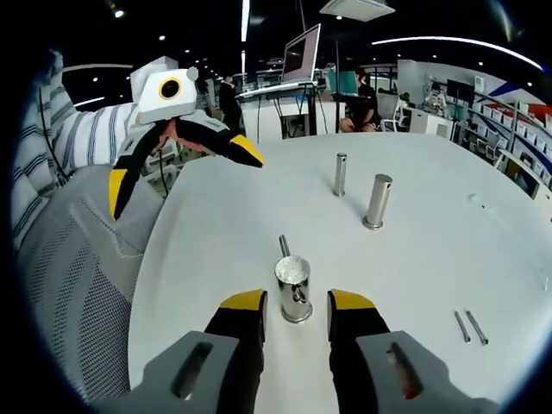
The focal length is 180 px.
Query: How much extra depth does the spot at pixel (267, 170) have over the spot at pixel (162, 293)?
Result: roughly 8.2 in
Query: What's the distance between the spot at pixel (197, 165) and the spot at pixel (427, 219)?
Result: roughly 20.1 in
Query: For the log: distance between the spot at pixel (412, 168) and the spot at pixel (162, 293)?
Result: roughly 19.4 in
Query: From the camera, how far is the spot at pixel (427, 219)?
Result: roughly 8.1 in
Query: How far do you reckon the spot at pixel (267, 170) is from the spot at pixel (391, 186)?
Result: roughly 9.2 in
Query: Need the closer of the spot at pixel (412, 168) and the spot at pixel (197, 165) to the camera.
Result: the spot at pixel (412, 168)
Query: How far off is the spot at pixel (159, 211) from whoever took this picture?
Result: roughly 11.2 in
